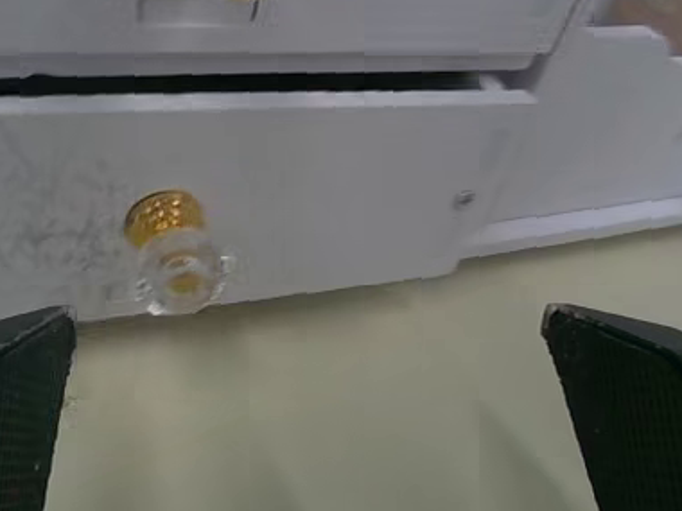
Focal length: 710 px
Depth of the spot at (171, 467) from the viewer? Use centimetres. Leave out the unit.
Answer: 12.5
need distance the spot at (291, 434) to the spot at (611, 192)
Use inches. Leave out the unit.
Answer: 4.5
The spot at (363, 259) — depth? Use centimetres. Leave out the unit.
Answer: 15.3
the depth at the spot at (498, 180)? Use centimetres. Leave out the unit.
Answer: 15.9
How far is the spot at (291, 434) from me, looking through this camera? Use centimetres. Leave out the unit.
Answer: 13.7
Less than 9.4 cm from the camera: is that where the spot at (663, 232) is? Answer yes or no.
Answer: no
